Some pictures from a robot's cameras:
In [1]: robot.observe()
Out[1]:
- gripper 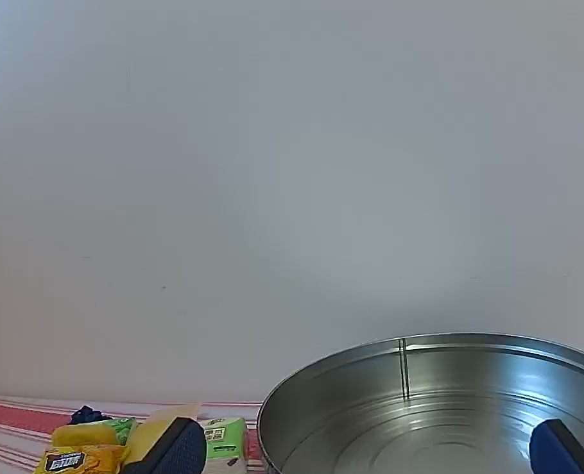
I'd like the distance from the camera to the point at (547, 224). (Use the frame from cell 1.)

35.9 cm

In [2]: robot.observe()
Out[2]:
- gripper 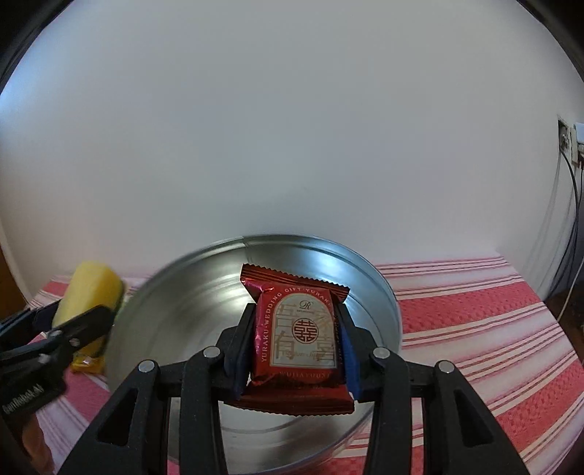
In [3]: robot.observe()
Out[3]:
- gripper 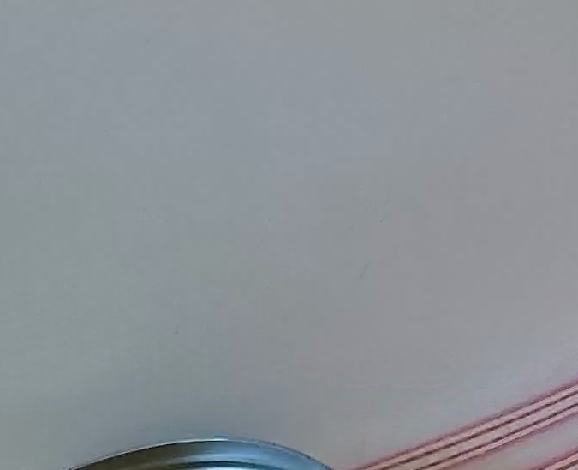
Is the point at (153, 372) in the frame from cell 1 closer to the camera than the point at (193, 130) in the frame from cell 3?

Nope

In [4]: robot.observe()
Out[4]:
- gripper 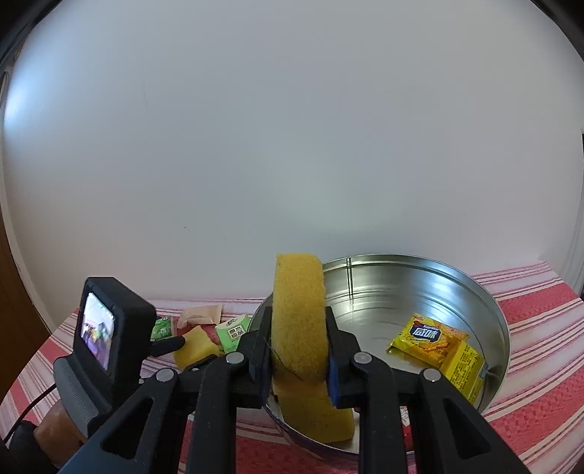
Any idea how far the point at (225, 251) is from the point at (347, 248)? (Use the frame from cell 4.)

20.7 cm

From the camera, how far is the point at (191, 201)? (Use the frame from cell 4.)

36.4 cm

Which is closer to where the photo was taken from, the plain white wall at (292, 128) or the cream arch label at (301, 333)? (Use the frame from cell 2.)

The cream arch label

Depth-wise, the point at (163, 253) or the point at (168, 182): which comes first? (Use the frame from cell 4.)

The point at (168, 182)

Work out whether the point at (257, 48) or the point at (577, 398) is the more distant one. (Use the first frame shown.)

The point at (257, 48)

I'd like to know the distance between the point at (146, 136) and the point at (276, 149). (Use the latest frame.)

24.1 cm

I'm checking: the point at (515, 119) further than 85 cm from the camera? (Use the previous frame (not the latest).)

Nope

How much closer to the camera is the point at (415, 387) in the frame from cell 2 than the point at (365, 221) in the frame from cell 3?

27.3 cm

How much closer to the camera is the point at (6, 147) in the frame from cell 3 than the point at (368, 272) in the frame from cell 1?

10.6 cm

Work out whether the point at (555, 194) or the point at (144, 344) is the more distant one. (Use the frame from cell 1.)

The point at (144, 344)

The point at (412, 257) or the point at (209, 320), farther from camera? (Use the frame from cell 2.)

The point at (412, 257)

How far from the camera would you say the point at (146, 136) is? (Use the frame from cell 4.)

32.6 cm

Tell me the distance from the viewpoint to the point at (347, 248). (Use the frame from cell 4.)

35.6 cm

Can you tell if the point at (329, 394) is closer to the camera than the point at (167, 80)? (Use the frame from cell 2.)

Yep

